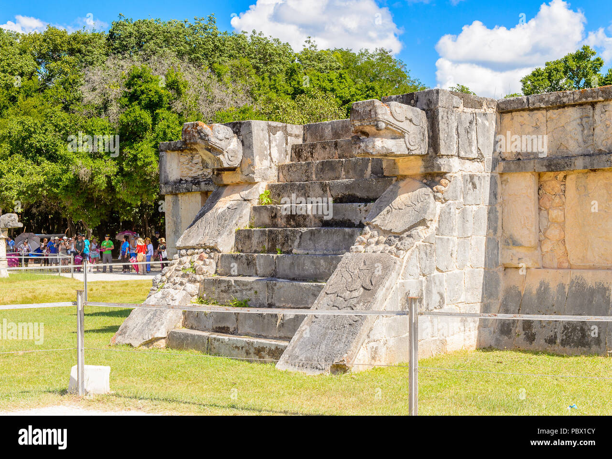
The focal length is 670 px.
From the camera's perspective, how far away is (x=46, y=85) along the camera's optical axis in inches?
1391

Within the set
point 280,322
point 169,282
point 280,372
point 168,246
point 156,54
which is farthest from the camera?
point 156,54

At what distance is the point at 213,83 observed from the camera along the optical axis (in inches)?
964

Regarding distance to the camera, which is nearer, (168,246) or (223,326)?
(223,326)

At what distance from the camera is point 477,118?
7.23 metres

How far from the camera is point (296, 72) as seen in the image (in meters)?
29.4

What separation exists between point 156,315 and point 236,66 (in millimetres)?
22213

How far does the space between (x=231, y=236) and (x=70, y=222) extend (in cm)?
2465

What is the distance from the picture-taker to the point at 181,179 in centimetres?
995

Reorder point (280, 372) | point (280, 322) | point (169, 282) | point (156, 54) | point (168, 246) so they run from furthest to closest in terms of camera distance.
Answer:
point (156, 54) > point (168, 246) > point (169, 282) > point (280, 322) > point (280, 372)

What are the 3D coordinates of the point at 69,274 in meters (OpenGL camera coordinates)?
(-6.93, -1.33, -19.80)

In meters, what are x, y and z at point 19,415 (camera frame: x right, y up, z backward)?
(-1.96, -1.27, -4.60)

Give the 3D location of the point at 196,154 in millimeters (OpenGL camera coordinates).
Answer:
(-1596, 1097, -9861)

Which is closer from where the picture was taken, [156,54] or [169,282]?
[169,282]

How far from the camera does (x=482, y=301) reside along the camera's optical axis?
7.30 m

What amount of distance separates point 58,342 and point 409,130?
505cm

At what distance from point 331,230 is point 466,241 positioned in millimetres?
1484

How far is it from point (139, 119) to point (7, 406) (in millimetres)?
17730

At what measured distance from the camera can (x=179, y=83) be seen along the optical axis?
72.5ft

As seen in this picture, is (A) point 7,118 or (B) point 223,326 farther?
(A) point 7,118

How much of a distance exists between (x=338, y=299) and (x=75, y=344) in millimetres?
3714

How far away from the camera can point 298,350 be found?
6.03 meters

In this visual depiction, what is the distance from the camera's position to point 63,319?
10746 millimetres
